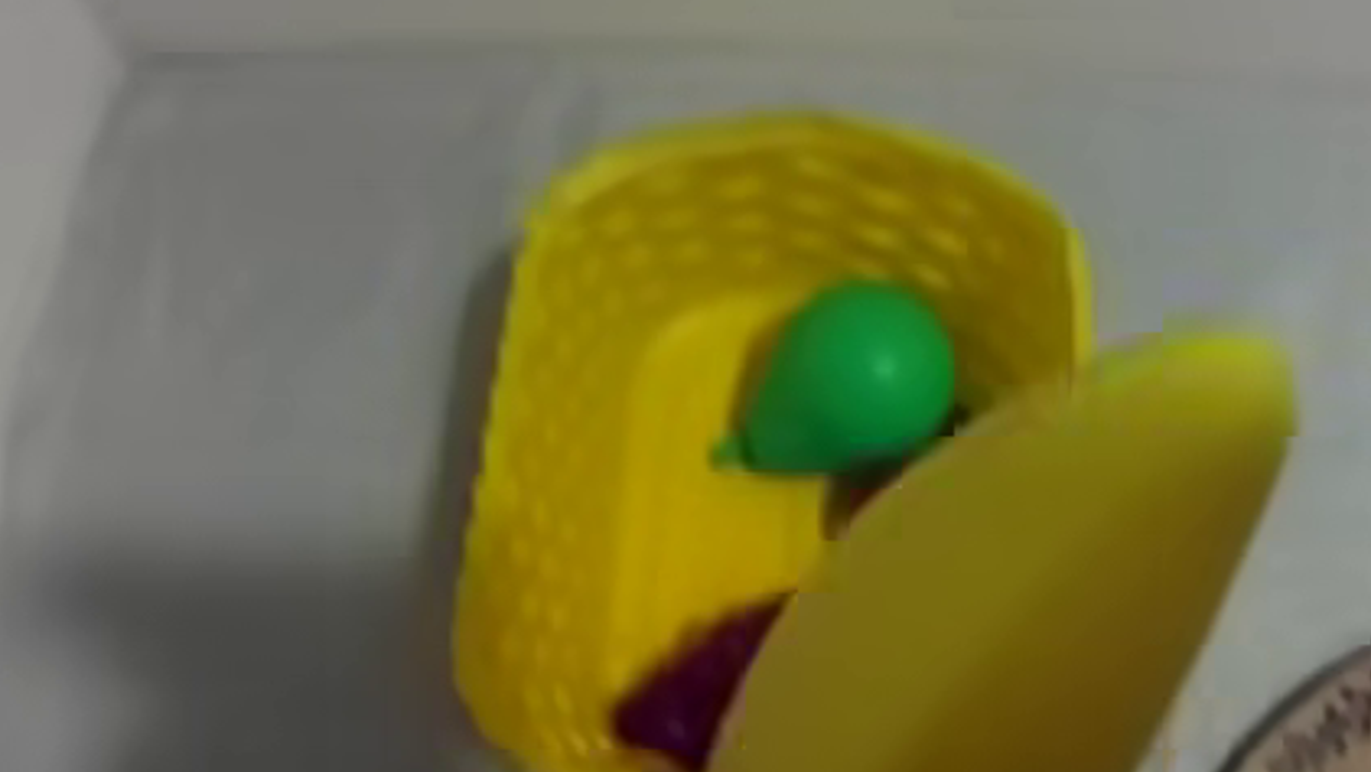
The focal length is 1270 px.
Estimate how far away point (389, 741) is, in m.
0.481
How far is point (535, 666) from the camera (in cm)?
43.7
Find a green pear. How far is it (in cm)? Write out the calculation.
Location: (851, 372)
Opposite edges: (753, 379), (952, 379)
Span in the image = 952 - 753 = 199 px
Real span ≈ 7.7 cm
Distance from the camera = focal length * real span / span in the image = 1270 * 7.7 / 199 = 49.1 cm
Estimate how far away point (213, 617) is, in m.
0.499
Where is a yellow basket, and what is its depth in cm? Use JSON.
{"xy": [558, 513], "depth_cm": 45.9}
